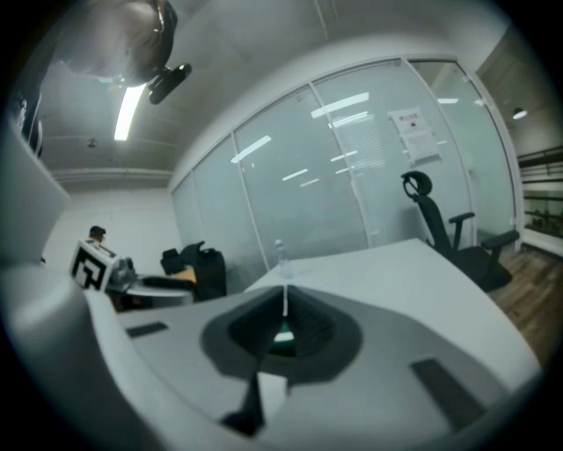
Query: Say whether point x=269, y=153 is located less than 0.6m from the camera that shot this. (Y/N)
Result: N
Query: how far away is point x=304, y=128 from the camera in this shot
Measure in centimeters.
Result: 106.5cm
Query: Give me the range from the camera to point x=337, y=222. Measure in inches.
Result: 42.4in
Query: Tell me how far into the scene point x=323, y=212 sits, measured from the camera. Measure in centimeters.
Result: 111.7cm
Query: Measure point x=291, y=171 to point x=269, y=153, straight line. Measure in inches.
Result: 12.7in
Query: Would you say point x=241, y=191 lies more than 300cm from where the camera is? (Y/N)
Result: N
